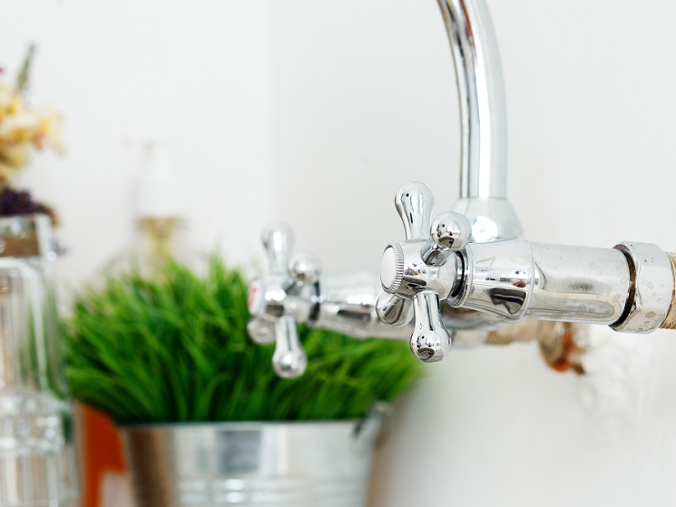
[request] does the knurled chrome nut located at x=392, y=268 sit further than 10 in away from the lens
(yes/no)
[reply] Yes
[request] Does the gap between the lens and the second cross tap handle located at x=426, y=266 exceed 10 in? (yes/no)
[reply] Yes
[request] For this image, determine the depth of the purple flower located at x=14, y=204. (in inches) Just the number.
[reply] 34.4
[request] What's the z-distance of the green grass plant located at x=211, y=354 from the camera in inches? Just the number.
[reply] 30.6
